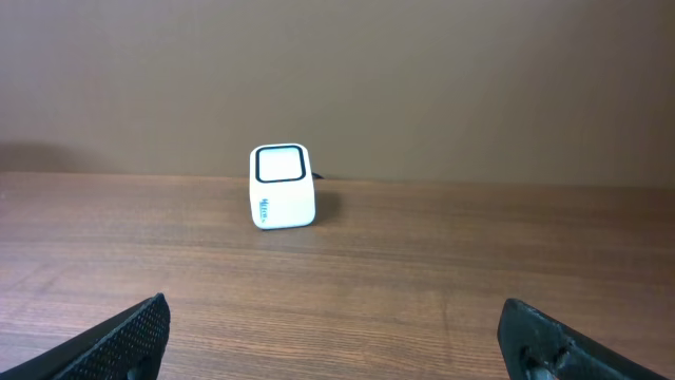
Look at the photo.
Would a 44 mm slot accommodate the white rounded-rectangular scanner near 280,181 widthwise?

no

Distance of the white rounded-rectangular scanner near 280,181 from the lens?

Measured from the camera, the white rounded-rectangular scanner near 280,181 is 48.7 cm away.

